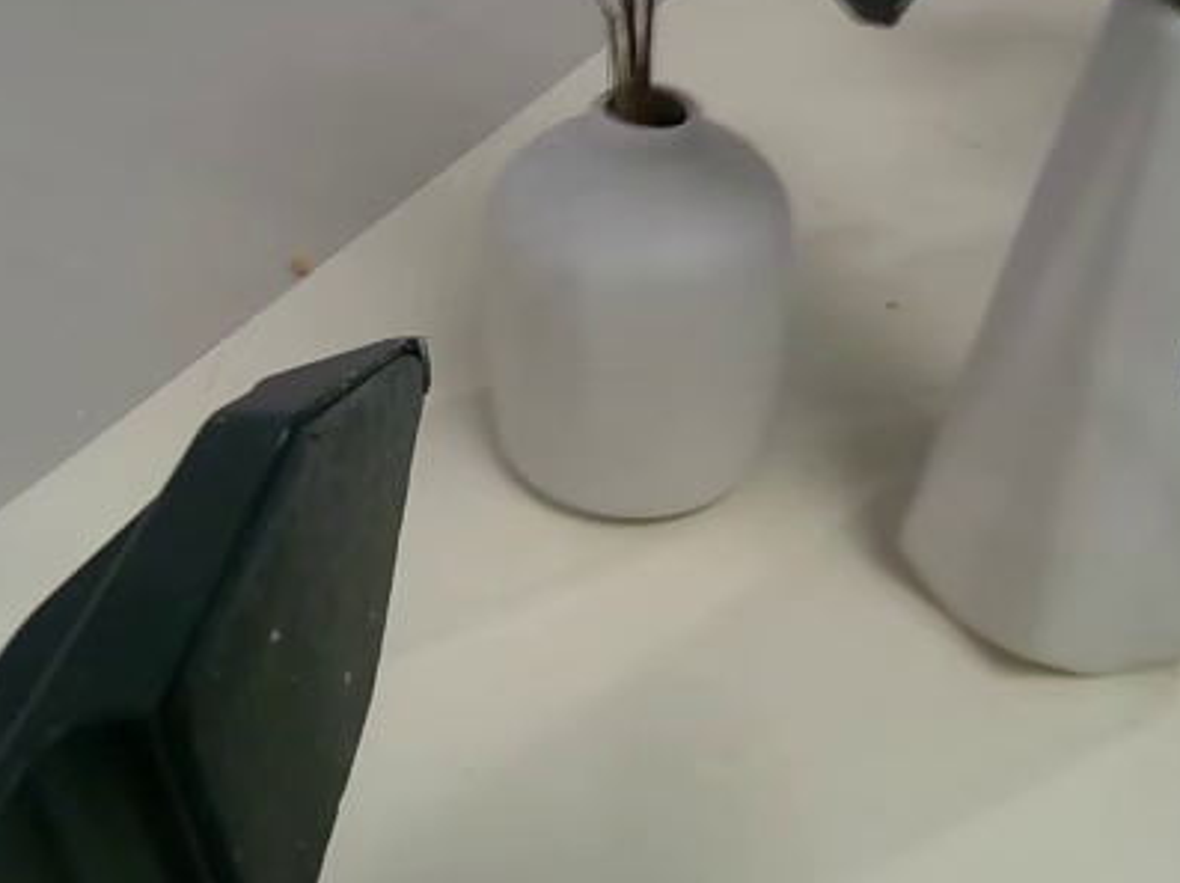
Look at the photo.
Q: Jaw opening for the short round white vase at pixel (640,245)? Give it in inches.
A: 2.7 inches.
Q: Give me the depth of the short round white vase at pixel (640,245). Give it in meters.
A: 0.247 meters.
